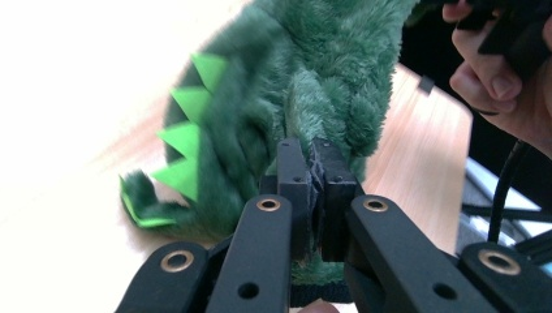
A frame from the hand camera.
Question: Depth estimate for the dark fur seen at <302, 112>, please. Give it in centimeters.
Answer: About 12.3 cm.

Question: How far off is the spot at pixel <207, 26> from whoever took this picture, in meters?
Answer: About 0.339 m.

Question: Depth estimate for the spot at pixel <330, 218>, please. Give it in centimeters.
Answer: About 8.3 cm.

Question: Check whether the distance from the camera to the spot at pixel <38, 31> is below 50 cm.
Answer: Yep.

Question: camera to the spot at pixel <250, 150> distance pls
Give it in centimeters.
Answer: About 15.4 cm.

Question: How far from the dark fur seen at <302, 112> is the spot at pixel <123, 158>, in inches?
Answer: About 5.3 in.

